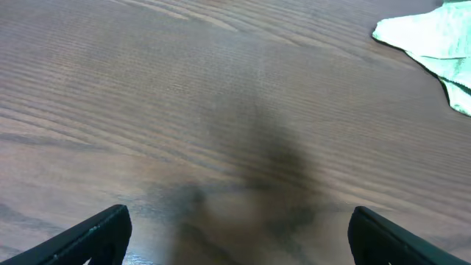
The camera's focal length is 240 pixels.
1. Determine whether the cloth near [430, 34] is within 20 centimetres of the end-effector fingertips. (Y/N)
N
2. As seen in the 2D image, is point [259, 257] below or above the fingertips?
below
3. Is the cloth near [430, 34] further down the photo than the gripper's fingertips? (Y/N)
N
